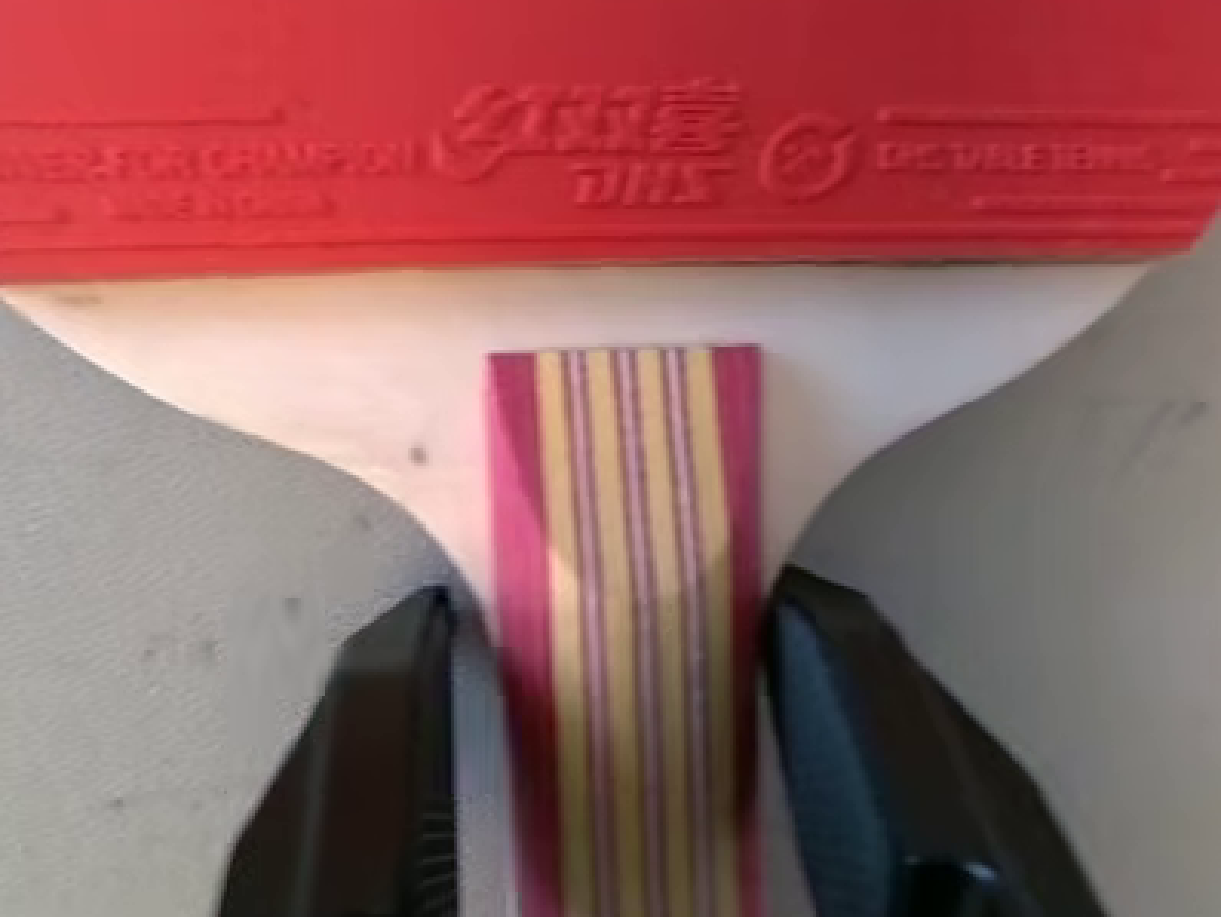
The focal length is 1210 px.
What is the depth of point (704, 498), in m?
0.11
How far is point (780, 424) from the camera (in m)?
0.11
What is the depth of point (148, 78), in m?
0.09
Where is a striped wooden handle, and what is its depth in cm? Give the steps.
Position in the image: (621, 611)
Opposite edges: (507, 702), (755, 695)
Apparent size = sqrt((755 - 507)^2 + (702 - 695)^2) = 248 px
True size: about 2.4 cm
Distance from the camera = focal length * true size / apparent size = 1210 * 2.4 / 248 = 11.7 cm
